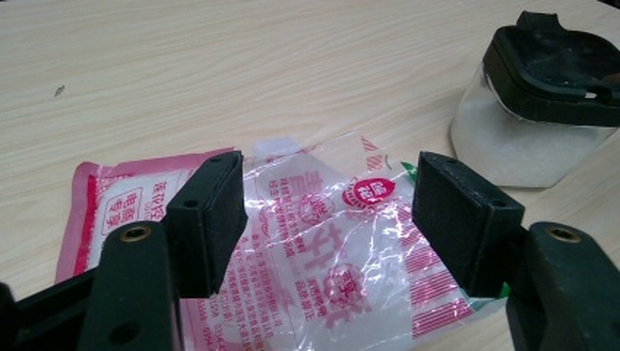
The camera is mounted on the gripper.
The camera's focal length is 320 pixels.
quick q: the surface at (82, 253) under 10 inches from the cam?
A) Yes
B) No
A
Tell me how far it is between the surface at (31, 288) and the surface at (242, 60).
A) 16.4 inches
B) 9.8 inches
B
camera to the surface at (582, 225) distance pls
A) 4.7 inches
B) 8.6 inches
B
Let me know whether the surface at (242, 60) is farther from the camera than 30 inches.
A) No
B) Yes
A
